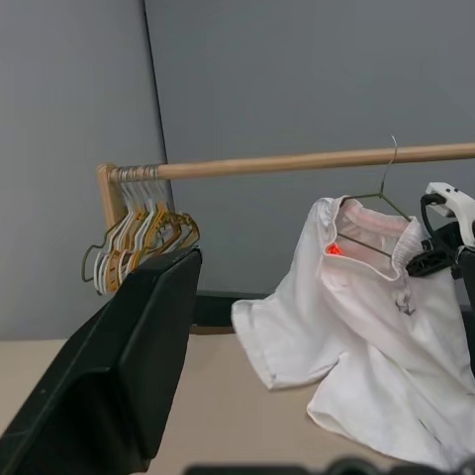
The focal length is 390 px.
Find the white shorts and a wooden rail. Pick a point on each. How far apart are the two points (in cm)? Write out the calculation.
White shorts: pixel (371, 337), depth ~ 52.3 cm
Wooden rail: pixel (303, 159), depth ~ 64.7 cm
Offset in the image plane ~ 28.0 cm
Depth offset = 64.7 - 52.3 = 12.4 cm
Straight-line distance = sqrt(offset in the image plane**2 + depth offset**2) = sqrt(28.0**2 + 12.4**2) = 30.6 cm
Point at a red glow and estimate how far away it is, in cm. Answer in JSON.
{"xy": [332, 248], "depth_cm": 55.0}
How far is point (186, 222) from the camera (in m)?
0.800
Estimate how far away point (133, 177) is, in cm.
67.7
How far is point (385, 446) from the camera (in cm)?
41.8
